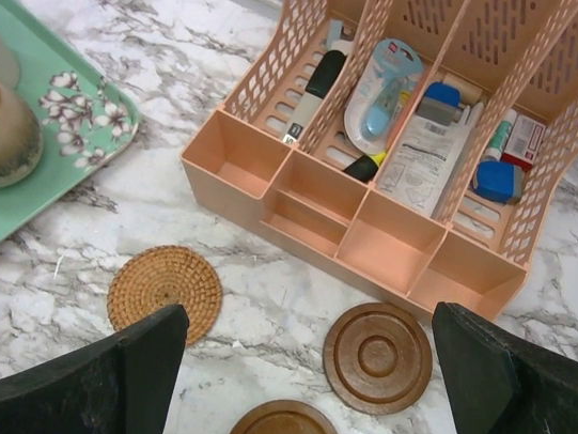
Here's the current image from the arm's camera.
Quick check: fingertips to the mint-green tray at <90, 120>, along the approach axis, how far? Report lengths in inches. Roughly 13.3 in.
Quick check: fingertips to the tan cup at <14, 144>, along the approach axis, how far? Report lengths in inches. Roughly 9.6 in.
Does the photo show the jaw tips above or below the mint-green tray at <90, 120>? Below.
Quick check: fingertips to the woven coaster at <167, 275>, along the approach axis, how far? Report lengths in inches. Roughly 6.9 in.
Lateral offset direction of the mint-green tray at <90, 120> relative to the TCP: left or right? Left.
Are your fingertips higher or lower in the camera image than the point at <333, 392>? Higher.
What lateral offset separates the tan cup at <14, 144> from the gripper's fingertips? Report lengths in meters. Left 0.275 m.
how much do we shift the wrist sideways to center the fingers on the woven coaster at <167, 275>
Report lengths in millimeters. Left 151 mm.
